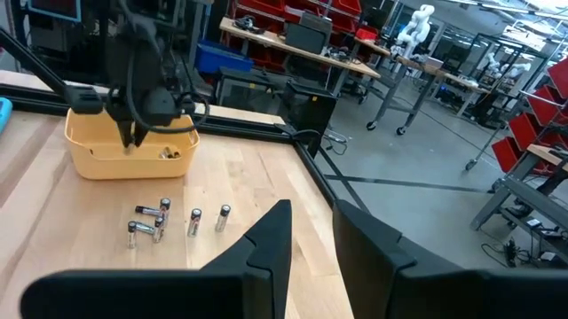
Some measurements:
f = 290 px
Estimate the sideways and vertical offset of the battery seen at 196,213 from the gripper's line of sight.
=> Shift it 14 centimeters left and 16 centimeters down.
In gripper-forward terms, how far away is the battery seen at 196,213 from the tips?
=> 26 centimeters forward.
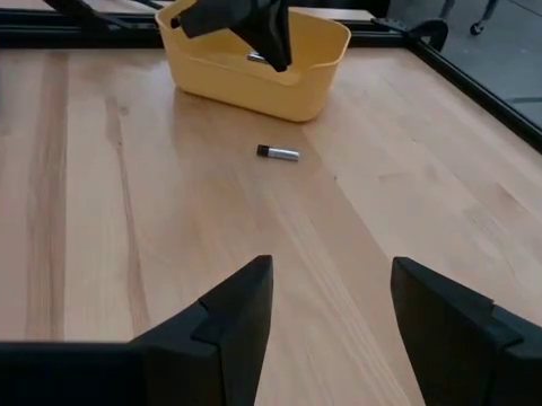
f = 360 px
Estimate the sideways and vertical offset of the yellow tray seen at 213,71 from the gripper's line of sight.
=> Shift it 10 centimeters left and 5 centimeters up.
In gripper-forward terms, how far away is the yellow tray from the tips?
=> 31 centimeters forward.
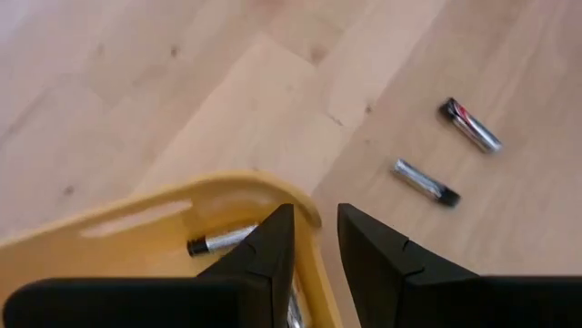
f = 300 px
Estimate the sideways and vertical offset of the yellow tray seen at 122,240 from the gripper's line of sight.
=> Shift it 11 centimeters left and 4 centimeters down.
In gripper-forward terms, how far away is the yellow tray from the tips?
=> 4 centimeters forward.
